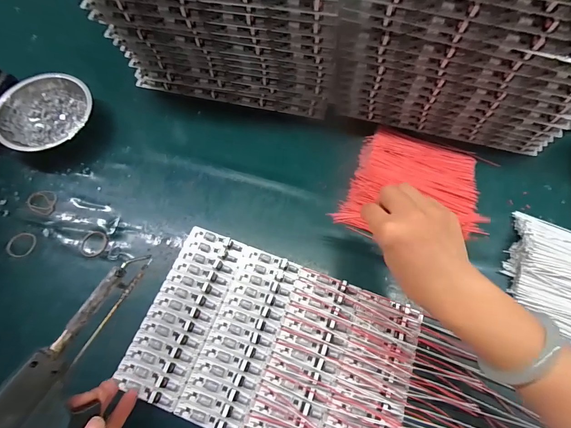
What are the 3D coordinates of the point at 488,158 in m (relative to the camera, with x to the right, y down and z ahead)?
(0.299, -0.082, 0.485)

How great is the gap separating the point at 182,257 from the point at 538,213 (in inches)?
18.68

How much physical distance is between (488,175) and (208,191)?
0.392 metres

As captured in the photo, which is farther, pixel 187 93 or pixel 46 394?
pixel 187 93

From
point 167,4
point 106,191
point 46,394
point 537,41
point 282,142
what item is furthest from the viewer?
point 282,142

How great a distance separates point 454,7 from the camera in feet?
1.072

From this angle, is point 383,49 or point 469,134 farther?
point 469,134

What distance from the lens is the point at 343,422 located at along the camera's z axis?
33.7 cm

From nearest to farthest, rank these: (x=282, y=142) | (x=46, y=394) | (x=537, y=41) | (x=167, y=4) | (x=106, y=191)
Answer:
1. (x=46, y=394)
2. (x=537, y=41)
3. (x=167, y=4)
4. (x=106, y=191)
5. (x=282, y=142)

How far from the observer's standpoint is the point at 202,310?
37.6 centimetres

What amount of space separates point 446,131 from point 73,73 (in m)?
0.587

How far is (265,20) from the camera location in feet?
1.215

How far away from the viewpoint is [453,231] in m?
0.293

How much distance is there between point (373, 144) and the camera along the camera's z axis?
1.512 feet

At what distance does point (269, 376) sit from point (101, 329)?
0.174 meters

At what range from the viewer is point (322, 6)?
0.344 metres

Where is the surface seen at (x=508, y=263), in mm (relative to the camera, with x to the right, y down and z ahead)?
(280, 62, 414)

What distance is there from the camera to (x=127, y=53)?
0.467 metres

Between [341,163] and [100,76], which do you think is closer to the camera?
[341,163]

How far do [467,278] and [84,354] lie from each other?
33.0 centimetres

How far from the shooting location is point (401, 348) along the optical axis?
14.17 inches

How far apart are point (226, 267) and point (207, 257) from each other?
30 mm

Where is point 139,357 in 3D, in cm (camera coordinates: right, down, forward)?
(-15.8, 15.5, 35.6)
